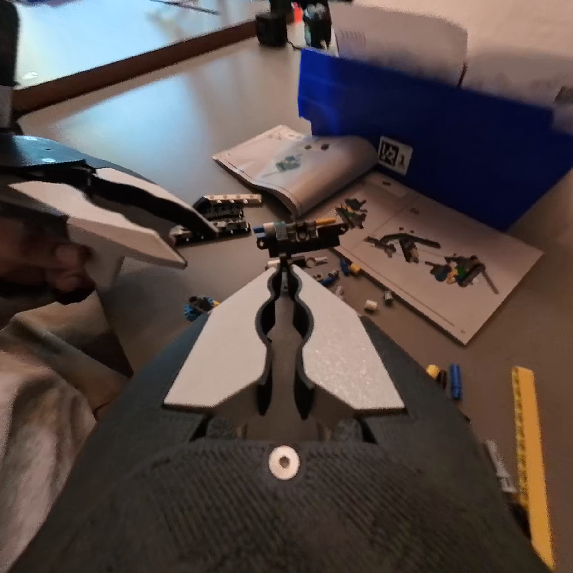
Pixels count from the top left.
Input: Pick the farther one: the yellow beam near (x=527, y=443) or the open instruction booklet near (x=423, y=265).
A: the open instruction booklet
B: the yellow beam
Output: A
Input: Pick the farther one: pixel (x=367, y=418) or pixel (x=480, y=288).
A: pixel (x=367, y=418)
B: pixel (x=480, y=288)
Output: B
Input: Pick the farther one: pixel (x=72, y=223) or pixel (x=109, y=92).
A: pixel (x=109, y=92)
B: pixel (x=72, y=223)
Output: A
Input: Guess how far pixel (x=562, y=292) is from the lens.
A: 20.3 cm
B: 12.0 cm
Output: A
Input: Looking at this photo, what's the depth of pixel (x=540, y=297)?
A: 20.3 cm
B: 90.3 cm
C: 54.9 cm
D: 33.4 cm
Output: A
